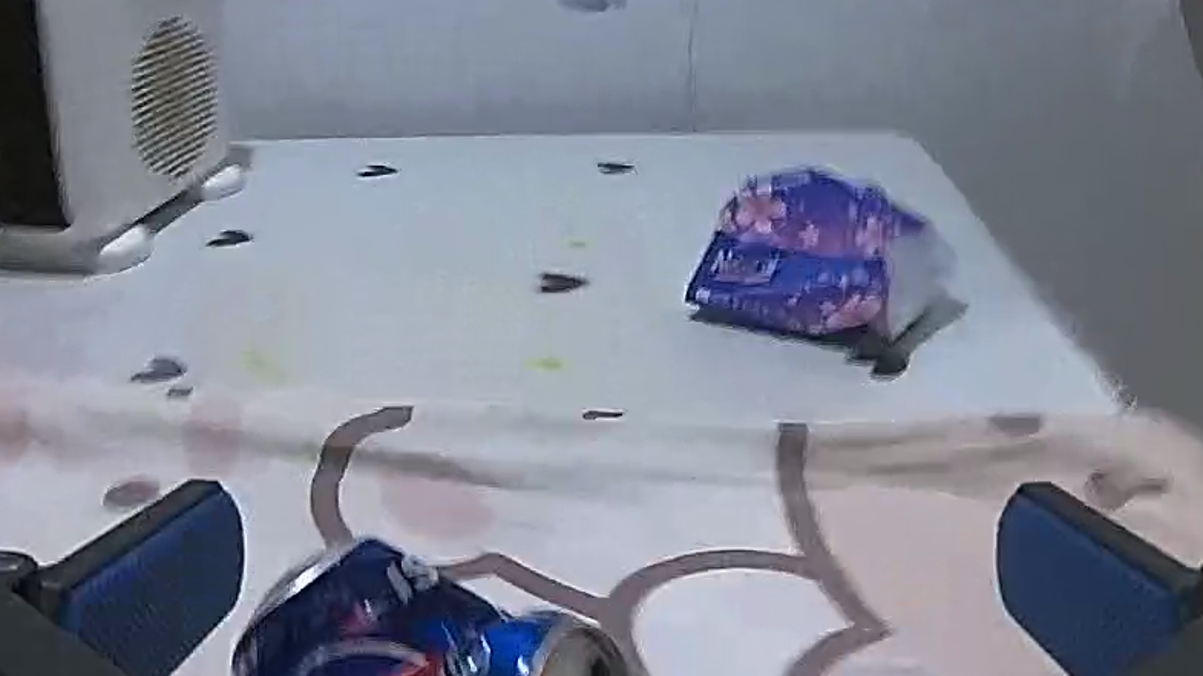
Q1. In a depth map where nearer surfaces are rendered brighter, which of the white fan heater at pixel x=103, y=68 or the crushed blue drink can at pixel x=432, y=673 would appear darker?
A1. the white fan heater

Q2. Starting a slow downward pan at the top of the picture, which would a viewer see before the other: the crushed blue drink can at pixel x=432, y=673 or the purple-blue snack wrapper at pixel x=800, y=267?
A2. the purple-blue snack wrapper

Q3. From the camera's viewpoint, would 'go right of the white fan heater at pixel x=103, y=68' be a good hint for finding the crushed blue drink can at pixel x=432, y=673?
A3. yes

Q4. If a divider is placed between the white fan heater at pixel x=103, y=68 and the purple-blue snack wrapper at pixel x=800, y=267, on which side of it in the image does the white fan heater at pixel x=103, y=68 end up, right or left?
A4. left

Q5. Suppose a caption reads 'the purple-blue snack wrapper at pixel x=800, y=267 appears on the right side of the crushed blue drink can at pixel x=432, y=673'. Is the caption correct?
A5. yes

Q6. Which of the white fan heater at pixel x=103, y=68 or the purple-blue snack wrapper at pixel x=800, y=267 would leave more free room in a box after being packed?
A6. the purple-blue snack wrapper

